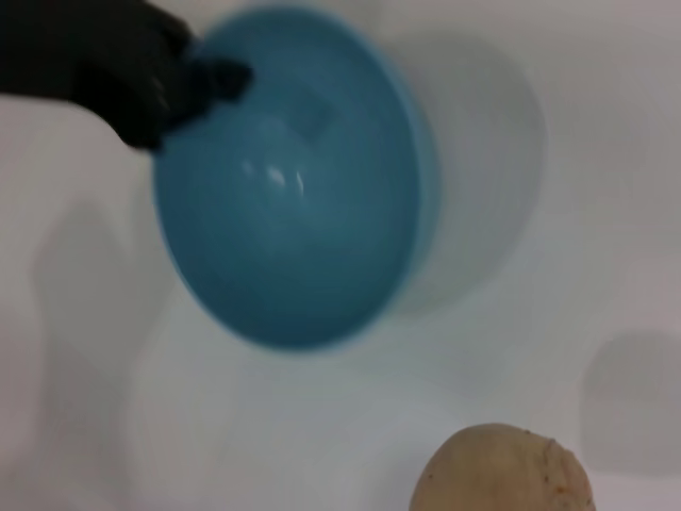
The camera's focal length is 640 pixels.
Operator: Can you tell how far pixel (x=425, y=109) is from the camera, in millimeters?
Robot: 363 millimeters.
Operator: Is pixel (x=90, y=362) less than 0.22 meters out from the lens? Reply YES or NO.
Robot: NO.
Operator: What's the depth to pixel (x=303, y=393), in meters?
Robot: 0.372 meters.
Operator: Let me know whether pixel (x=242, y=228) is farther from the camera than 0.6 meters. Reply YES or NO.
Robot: NO.
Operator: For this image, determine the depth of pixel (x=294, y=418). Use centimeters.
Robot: 37.2 centimeters.
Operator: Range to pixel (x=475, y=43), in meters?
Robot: 0.355 meters.
